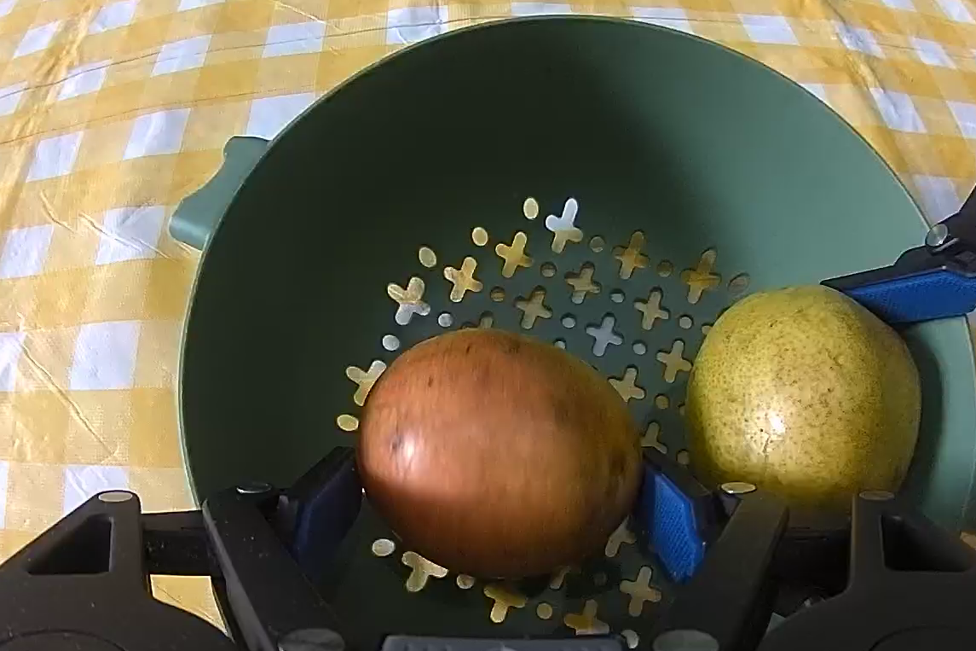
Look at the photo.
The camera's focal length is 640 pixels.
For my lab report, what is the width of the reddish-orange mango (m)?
Roughly 0.06 metres.
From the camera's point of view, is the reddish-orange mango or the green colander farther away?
The green colander.
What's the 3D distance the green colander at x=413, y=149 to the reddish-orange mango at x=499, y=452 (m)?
Roughly 0.10 metres.
